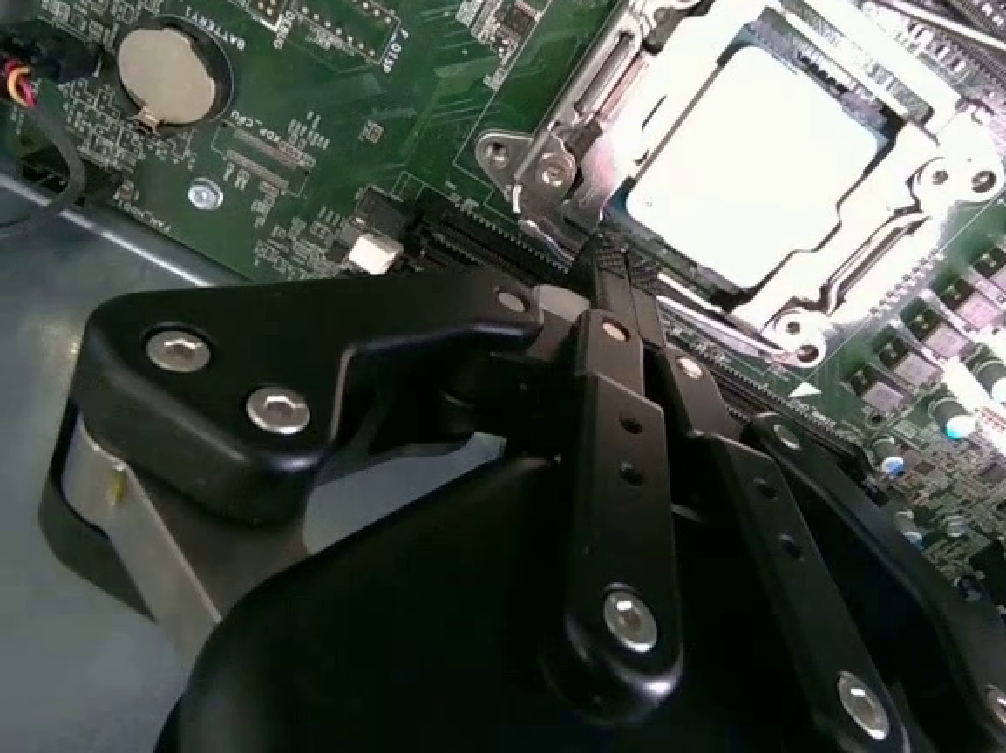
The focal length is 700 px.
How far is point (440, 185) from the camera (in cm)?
15.9
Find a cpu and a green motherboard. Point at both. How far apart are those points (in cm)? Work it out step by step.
Cpu: pixel (769, 162), depth ≈ 14.5 cm
Green motherboard: pixel (349, 21), depth ≈ 14.1 cm
Gap across the image ≈ 9.2 cm
Depth gap = 14.5 - 14.1 = 0.4 cm
Straight-line distance = √(gap across the image² + depth gap²) = √(9.2² + 0.4²) = 9.2 cm
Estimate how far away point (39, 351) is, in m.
0.174
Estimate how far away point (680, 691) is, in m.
0.066
